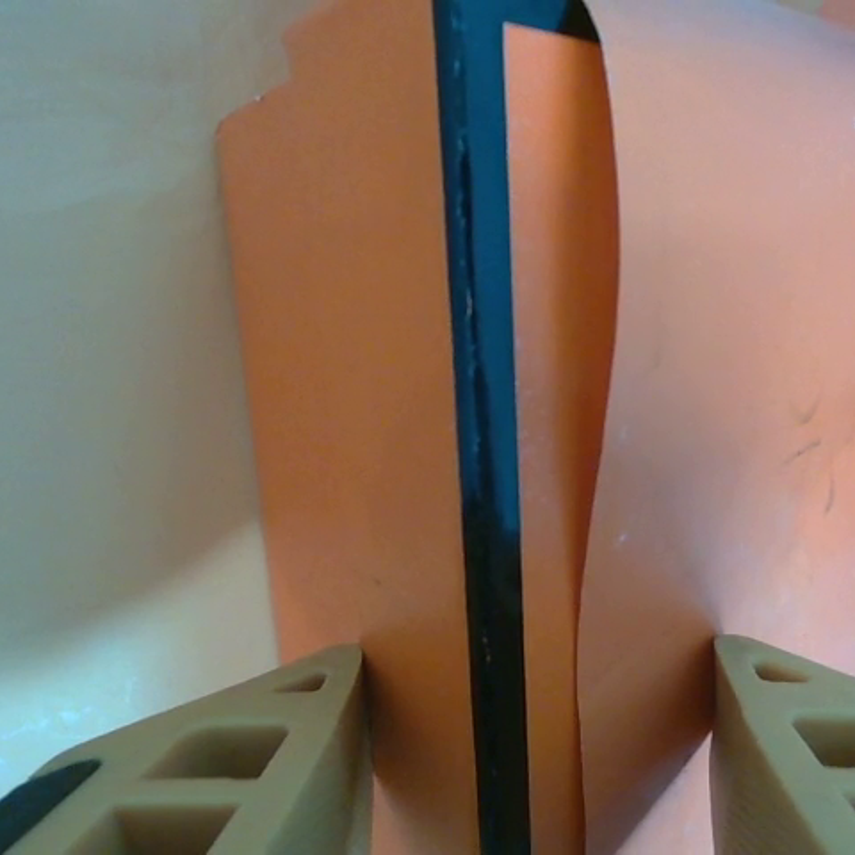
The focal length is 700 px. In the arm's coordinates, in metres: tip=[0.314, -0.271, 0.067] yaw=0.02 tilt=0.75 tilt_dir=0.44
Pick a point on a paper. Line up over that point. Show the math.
Paper: pixel (841, 177)
Going straight down, the gripper lands at: (536, 676)
Error right in the image ~ 0.032 m
Error up in the image ~ 0.066 m
Image right, in the arm's axes = (cos(yaw), sin(yaw)) = (cos(0.02), sin(0.02)) = (1.000, 0.020)
Image up, in the arm's axes = (-sin(yaw), cos(yaw)) = (-0.020, 1.000)
Move = error right * image right + error up * image up = 0.032 * (1.000, 0.020) + 0.066 * (-0.020, 1.000) = (0.031, 0.067) m
New position = tip + move = (0.314, -0.271) + (0.031, 0.067) = (0.345, -0.204) m
Length of the move = sqrt(0.031**2 + 0.067**2) = 0.074 m
Lined up to begin with (within 0.02 m)? 0.074 >= 0.02, so no
